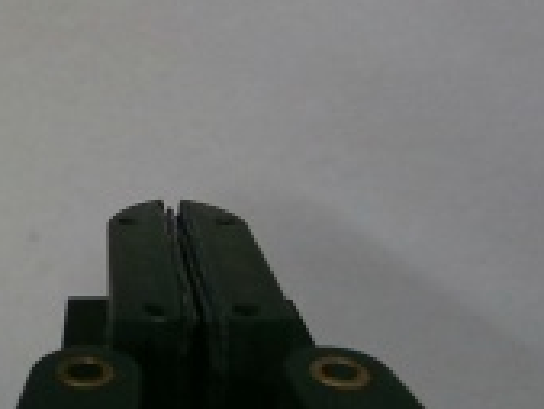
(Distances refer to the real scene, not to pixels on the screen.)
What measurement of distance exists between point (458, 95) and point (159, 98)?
5.9 centimetres

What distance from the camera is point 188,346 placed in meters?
0.079

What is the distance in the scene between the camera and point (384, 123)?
14.3 centimetres

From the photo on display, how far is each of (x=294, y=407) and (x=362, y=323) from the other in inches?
2.24

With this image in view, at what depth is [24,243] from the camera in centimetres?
13.4

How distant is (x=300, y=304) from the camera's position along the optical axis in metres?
0.126

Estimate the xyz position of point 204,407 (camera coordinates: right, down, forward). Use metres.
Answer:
(-0.008, 0.023, 0.080)

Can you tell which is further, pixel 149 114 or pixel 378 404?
pixel 149 114

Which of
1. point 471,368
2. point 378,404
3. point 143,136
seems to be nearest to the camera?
point 378,404

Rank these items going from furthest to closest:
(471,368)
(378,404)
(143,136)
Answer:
1. (143,136)
2. (471,368)
3. (378,404)

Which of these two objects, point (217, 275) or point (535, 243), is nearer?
point (217, 275)

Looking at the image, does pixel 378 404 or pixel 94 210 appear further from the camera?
pixel 94 210

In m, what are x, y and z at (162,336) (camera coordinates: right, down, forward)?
(-0.012, 0.014, 0.075)

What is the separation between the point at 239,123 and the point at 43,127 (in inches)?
1.68

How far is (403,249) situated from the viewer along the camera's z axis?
0.430 feet

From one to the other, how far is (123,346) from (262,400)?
0.016m

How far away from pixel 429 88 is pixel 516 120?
16 mm

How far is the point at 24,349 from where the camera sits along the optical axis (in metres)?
0.123

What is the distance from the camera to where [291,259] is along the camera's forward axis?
0.428ft

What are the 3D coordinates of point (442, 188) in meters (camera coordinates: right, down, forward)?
(0.030, -0.003, 0.137)

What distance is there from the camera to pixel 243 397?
76 mm

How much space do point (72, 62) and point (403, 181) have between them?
0.076 metres

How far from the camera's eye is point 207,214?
0.325 feet
